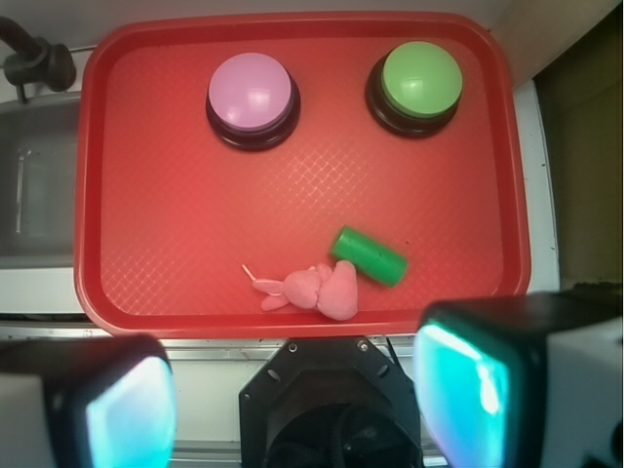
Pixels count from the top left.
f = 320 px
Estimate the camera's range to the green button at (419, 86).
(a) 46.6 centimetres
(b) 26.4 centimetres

b

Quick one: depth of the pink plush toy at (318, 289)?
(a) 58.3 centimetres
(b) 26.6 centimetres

b

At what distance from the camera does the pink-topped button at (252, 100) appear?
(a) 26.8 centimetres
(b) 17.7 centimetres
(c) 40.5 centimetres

a

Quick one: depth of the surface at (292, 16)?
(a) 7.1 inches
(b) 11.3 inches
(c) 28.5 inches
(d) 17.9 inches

b

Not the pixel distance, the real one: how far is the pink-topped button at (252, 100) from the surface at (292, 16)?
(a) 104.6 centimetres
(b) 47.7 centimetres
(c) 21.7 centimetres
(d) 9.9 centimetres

d

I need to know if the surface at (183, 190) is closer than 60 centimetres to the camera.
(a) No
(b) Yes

b

